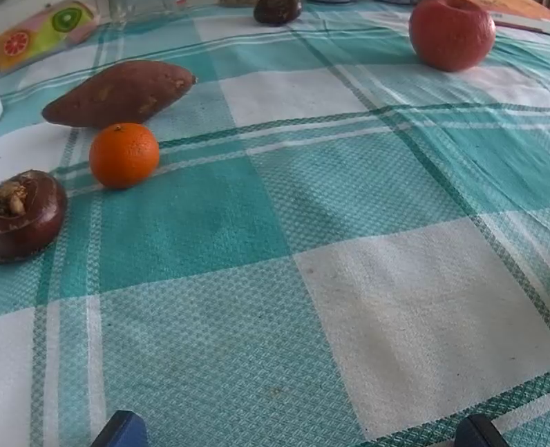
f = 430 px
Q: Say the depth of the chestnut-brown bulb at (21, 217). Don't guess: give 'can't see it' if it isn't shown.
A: 0.155 metres
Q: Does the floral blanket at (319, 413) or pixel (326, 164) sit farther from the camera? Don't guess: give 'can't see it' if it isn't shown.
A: can't see it
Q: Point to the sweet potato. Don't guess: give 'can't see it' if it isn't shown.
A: (120, 92)
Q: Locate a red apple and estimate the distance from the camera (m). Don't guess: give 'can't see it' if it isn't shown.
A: (452, 32), 0.277 metres
